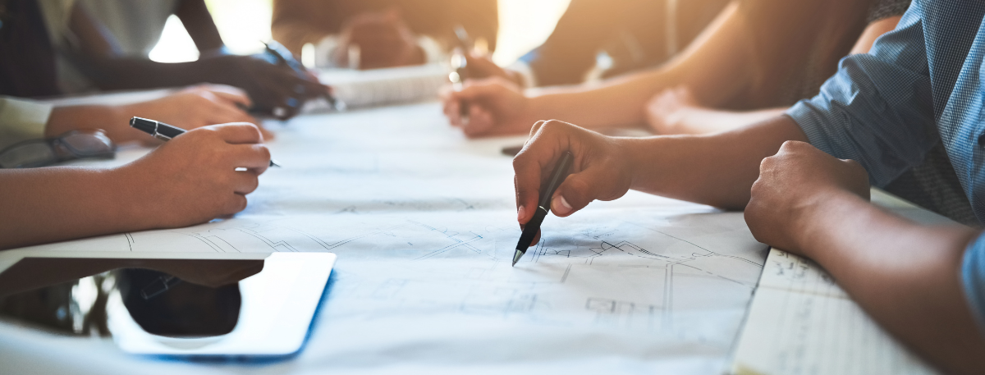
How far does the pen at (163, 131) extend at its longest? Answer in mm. 130 mm.
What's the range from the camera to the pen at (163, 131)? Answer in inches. 21.7 in.
